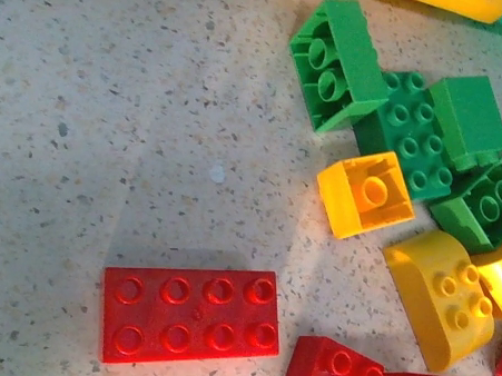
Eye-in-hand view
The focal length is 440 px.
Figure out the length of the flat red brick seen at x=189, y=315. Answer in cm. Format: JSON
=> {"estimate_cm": 6.3}
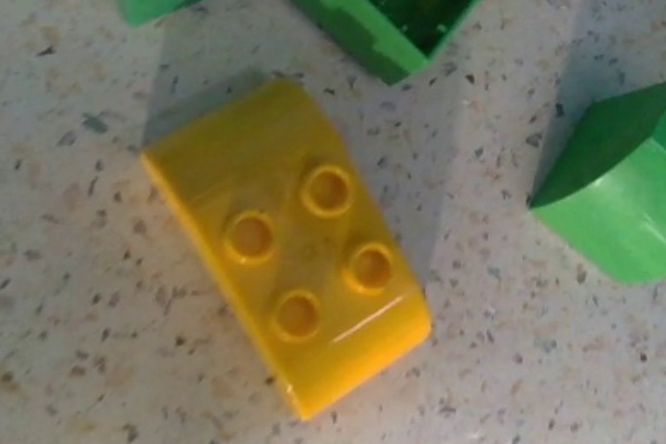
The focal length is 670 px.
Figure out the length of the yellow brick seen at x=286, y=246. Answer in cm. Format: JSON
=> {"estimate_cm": 6.0}
